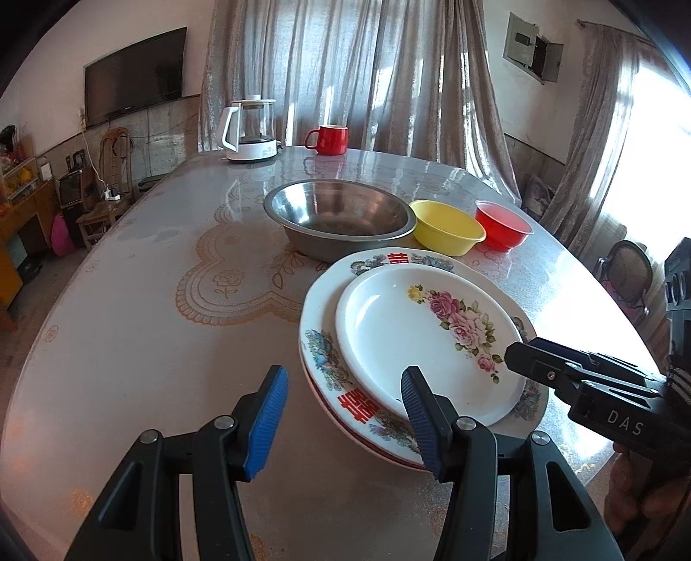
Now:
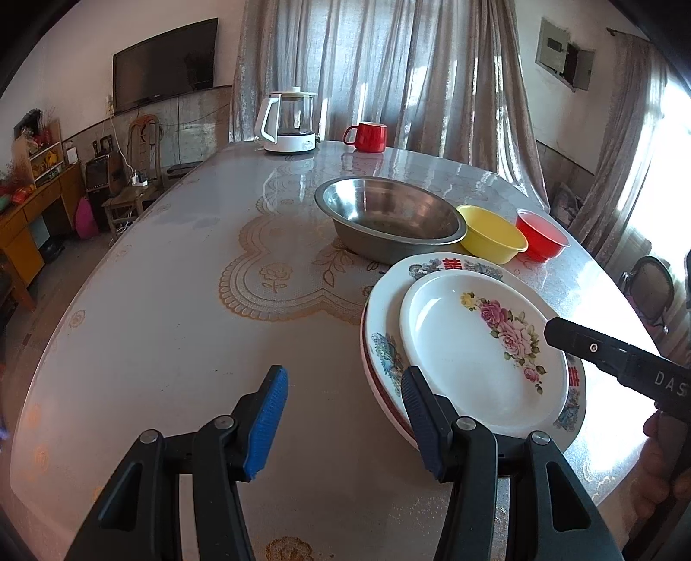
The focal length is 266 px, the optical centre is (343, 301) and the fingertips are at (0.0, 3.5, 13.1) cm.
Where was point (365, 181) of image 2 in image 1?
[314, 183]
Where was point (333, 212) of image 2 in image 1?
[280, 217]
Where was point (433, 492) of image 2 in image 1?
[401, 490]
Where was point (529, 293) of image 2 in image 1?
[483, 282]
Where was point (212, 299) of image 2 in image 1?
[169, 307]
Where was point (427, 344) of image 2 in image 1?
[369, 339]
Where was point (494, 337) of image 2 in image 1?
[444, 328]
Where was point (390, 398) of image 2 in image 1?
[321, 392]
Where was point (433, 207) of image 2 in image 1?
[383, 204]
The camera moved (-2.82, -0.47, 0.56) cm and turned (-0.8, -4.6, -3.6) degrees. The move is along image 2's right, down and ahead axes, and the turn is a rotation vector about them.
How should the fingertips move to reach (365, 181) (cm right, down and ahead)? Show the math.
Same point in image 1: (314, 183)
Lens distortion: too large to triangulate
Depth ~ 31.6 cm
Right of the camera ~ 2.7 cm
Down from the camera ~ -15.5 cm
Offset = (right, down, depth) - fingertips = (2.7, -15.5, 31.6) - (0.0, 3.5, 13.1) = (2.7, -19.0, 18.5) cm
Between the fingers? no
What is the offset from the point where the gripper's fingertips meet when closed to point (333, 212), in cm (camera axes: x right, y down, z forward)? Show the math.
Same point in image 1: (280, 217)
Lens distortion: too large to triangulate
Depth ~ 24.4 cm
Right of the camera ~ -1.0 cm
Down from the camera ~ -8.5 cm
Offset = (right, down, depth) - fingertips = (-1.0, -8.5, 24.4) - (0.0, 3.5, 13.1) = (-1.0, -12.0, 11.3) cm
Between the fingers? no
